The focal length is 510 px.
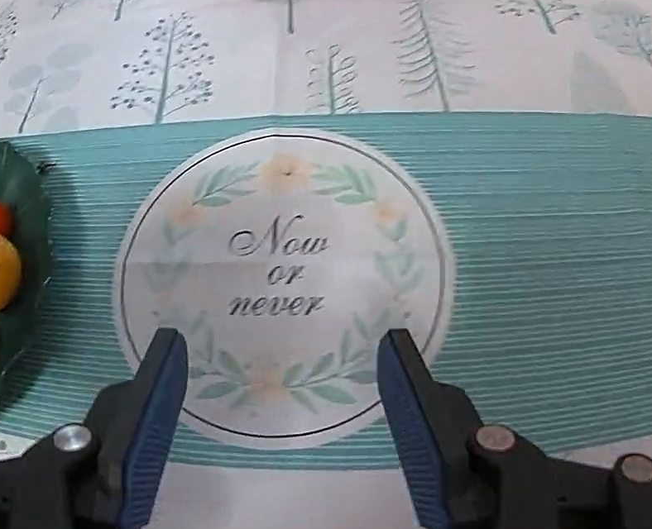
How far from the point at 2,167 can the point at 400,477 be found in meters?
0.335

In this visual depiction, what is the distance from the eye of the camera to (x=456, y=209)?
306 mm

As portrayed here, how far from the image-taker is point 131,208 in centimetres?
31.7

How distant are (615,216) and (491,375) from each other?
14.1 centimetres

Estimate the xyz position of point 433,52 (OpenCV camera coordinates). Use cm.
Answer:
(8.6, -16.1, 36.0)

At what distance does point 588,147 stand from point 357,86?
6.90 inches

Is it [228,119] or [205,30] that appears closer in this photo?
[228,119]

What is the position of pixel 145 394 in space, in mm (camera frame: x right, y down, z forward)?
(-36, 27, 95)

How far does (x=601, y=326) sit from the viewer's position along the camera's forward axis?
0.272 m

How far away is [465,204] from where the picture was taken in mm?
308

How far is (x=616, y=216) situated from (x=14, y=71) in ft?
1.688

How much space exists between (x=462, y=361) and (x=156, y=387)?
20.6 centimetres

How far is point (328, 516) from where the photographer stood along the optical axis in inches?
9.47

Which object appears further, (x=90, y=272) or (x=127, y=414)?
(x=90, y=272)

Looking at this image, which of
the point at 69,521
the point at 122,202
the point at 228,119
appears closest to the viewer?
the point at 69,521

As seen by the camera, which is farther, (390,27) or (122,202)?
(390,27)

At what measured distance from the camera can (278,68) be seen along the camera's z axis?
1.182 feet

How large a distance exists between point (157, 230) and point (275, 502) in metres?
0.181

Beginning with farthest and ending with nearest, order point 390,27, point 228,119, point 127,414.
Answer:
point 390,27
point 228,119
point 127,414

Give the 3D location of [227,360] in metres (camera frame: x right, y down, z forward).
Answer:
(-0.054, 0.054, 0.276)

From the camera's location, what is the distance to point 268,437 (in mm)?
258

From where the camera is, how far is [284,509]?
0.242 meters

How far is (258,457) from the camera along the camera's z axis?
0.832ft
